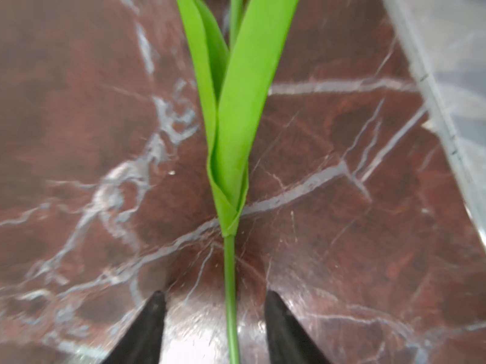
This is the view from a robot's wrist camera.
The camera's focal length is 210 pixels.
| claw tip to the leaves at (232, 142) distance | 6.8 centimetres |
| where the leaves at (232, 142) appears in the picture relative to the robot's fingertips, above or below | above |
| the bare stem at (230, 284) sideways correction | right: 1.0 centimetres |
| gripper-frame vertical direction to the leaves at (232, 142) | up |
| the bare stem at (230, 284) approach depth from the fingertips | 0.6 centimetres |
